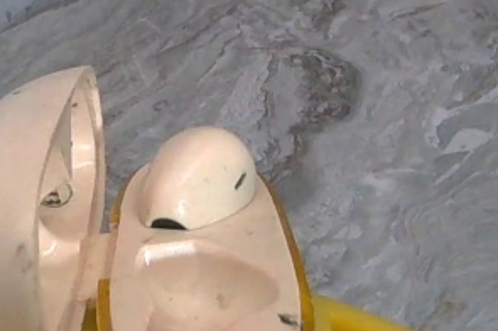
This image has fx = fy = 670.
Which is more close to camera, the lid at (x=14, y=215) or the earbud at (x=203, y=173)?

lid

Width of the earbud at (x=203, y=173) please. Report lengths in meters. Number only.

0.014

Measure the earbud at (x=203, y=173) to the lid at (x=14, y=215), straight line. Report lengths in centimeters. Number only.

3.1

